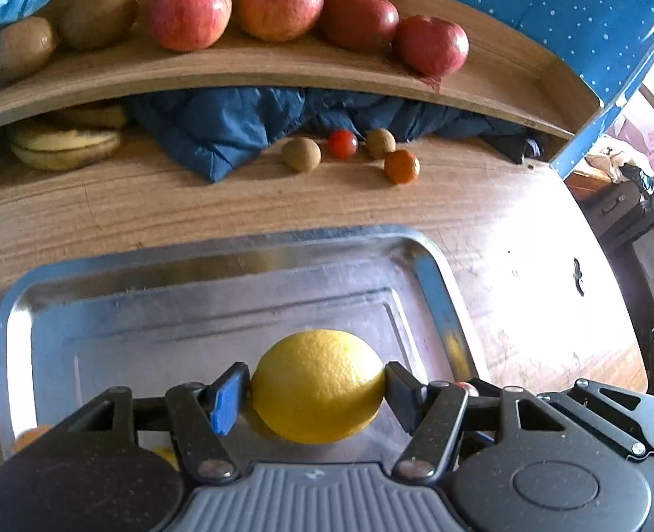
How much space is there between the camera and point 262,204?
23.5cm

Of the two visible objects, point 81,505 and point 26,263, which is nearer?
point 81,505

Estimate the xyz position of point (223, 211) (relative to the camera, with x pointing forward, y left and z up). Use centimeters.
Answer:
(22.4, 7.1, 3.8)

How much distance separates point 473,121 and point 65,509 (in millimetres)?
419

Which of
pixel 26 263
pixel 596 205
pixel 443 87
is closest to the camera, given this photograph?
pixel 26 263

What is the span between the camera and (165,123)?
8.69 inches

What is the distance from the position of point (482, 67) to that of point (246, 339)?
1.346 ft

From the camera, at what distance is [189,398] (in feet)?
0.28

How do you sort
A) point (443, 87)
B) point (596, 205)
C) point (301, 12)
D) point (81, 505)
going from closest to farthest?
point (81, 505) → point (301, 12) → point (443, 87) → point (596, 205)

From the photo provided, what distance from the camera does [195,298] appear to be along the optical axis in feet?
0.62

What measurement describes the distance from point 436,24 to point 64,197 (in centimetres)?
32.8

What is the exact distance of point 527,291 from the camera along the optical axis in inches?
10.84

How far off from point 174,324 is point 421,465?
0.520ft

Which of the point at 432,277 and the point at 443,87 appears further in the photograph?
the point at 443,87

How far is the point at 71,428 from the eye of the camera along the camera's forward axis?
0.189 feet

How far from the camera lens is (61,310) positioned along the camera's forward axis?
0.510ft

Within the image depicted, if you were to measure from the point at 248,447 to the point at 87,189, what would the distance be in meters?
0.21

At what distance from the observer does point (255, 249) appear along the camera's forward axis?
200 millimetres

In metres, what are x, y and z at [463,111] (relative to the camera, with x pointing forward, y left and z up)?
(0.315, -0.145, 0.165)

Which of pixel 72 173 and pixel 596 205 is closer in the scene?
pixel 72 173

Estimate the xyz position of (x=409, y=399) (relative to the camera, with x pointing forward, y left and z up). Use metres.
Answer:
(0.105, -0.028, -0.044)

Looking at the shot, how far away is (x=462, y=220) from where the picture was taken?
28.9 cm

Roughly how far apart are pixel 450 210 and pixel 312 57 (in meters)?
0.18
